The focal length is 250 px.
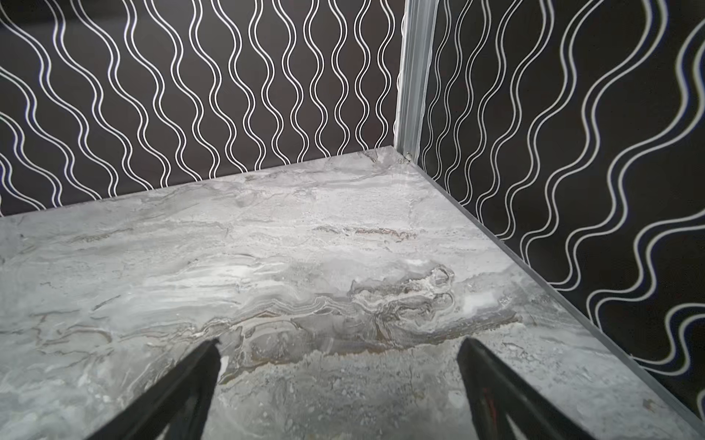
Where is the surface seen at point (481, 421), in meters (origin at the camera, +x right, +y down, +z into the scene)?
(0.049, 0.066, 0.084)

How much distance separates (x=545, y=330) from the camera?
7.84 inches

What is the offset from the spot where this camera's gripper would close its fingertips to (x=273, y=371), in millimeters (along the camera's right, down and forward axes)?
(-50, 62, 93)

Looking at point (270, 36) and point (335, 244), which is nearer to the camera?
point (335, 244)

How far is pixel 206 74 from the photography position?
0.378m

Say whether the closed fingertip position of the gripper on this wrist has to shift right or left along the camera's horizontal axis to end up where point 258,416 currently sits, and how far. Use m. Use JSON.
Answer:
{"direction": "left", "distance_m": 0.054}

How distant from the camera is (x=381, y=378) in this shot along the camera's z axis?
179mm

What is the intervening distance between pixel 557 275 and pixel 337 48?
0.425 metres

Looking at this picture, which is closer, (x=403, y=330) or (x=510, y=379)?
(x=510, y=379)

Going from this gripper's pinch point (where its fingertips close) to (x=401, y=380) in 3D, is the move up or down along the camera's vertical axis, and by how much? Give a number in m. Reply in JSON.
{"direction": "down", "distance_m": 0.063}

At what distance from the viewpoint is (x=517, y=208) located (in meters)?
0.305

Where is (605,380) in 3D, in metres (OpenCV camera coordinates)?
(0.186, 0.109, 0.172)

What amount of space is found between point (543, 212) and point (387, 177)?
0.656ft

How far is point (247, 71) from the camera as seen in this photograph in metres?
0.390

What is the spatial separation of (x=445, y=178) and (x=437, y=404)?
35.4 cm

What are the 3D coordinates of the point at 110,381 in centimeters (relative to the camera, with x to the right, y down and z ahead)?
(-17.5, 12.0, 18.7)

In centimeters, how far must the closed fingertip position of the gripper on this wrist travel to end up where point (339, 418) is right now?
10.3

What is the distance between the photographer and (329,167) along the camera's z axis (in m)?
0.430

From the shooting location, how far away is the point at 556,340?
193 millimetres

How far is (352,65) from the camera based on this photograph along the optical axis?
16.71 inches

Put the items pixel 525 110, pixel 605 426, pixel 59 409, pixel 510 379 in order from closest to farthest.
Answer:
pixel 510 379
pixel 605 426
pixel 59 409
pixel 525 110

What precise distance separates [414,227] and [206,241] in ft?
0.834

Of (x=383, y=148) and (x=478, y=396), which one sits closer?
(x=478, y=396)

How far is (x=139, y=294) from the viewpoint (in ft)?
0.809

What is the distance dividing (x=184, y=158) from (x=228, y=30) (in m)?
0.207

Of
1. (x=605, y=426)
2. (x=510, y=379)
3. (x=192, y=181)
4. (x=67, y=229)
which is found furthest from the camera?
(x=192, y=181)

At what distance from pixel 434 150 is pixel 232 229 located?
1.210 feet
